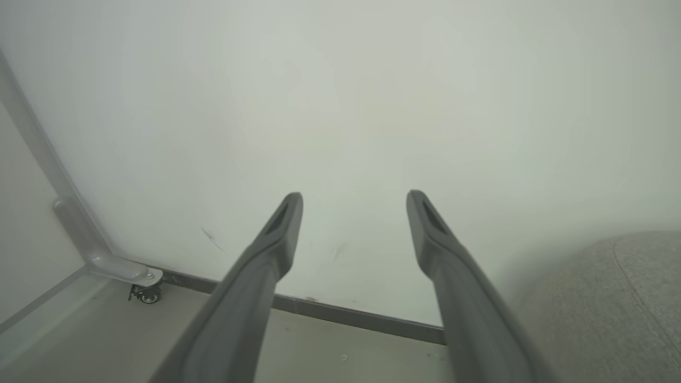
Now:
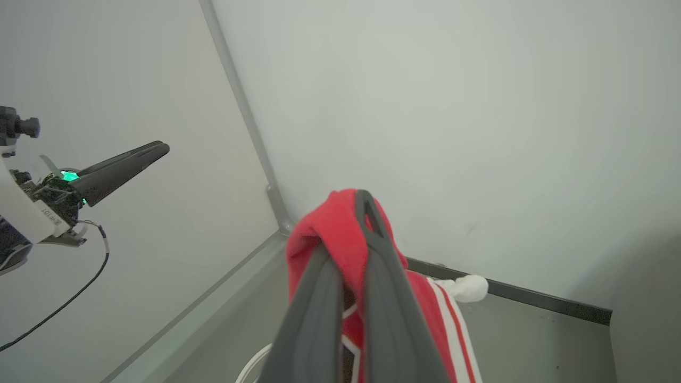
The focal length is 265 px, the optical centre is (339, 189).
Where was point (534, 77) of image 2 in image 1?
out of view
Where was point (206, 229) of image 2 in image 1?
out of view
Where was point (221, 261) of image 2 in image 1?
out of view
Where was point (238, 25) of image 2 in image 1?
out of view
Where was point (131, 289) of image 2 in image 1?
out of view
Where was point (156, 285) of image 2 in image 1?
out of view
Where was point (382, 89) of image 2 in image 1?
out of view
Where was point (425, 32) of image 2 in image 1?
out of view
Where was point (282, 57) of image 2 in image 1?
out of view
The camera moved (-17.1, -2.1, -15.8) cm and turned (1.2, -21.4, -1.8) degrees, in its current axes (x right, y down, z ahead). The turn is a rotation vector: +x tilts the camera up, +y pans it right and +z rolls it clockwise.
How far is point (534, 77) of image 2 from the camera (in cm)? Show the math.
Match in image 1: out of view, so can't triangulate
Depth ~ 34.5 cm
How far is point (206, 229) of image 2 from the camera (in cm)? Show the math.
Match in image 1: out of view, so can't triangulate
Depth ~ 67.2 cm
